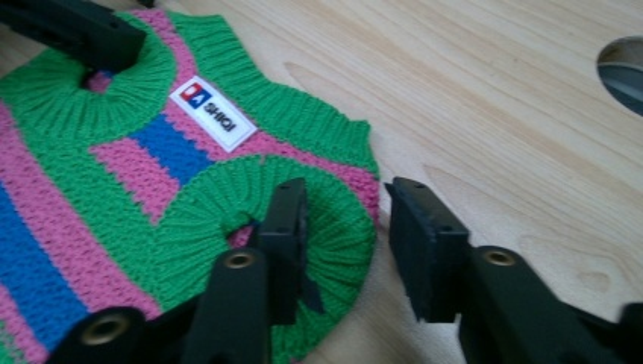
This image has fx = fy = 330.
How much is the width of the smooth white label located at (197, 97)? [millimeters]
approximately 14mm
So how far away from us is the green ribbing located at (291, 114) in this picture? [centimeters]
approximately 12.7cm
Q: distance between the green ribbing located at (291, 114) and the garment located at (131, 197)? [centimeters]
approximately 6.4cm
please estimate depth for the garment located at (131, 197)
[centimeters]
approximately 11.4cm
